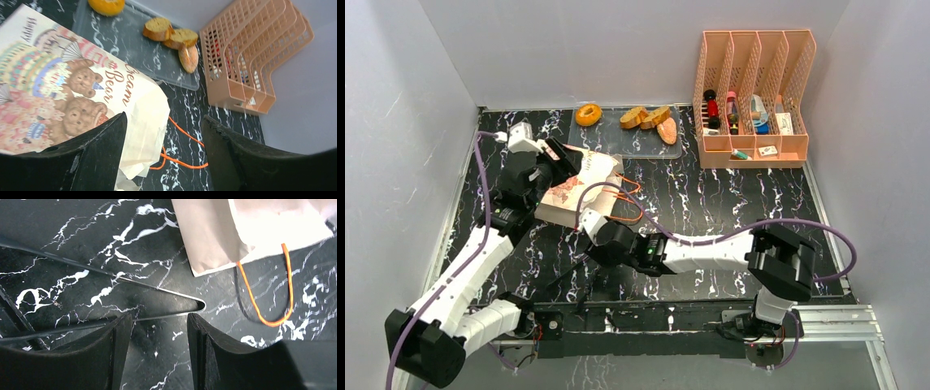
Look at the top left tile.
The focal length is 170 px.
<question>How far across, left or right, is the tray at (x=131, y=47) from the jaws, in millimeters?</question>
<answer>94 mm to the left</answer>
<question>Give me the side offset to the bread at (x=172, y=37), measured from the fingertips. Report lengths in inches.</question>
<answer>0.8 in to the right</answer>
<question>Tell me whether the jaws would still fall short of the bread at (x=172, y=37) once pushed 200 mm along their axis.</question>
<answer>yes</answer>
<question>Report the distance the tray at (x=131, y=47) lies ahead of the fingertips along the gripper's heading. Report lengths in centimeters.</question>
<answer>32.5 cm</answer>
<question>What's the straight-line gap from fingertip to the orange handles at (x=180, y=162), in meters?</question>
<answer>0.337 m</answer>
